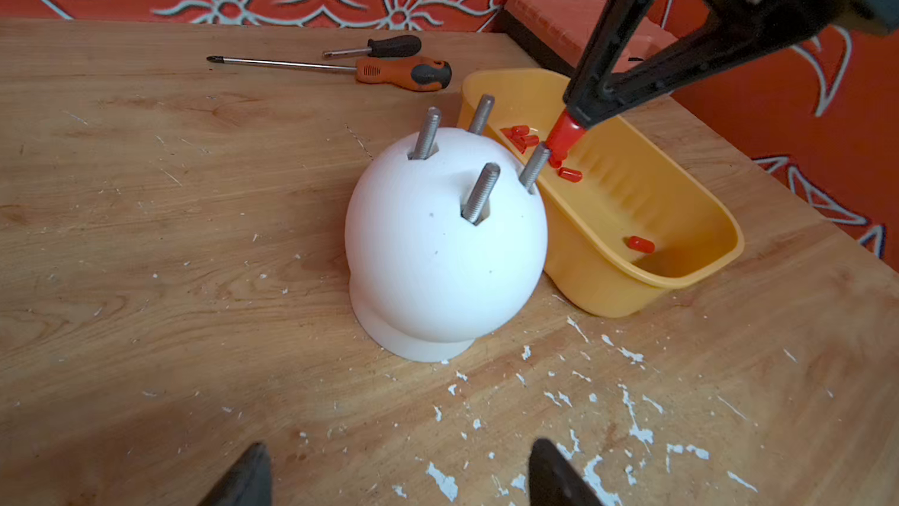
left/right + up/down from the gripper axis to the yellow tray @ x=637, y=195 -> The gripper should go 23.5 cm to the right and 5.6 cm down.
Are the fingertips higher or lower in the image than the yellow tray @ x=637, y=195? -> The fingertips are lower in the image.
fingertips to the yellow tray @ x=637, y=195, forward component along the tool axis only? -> 30.2 cm more.
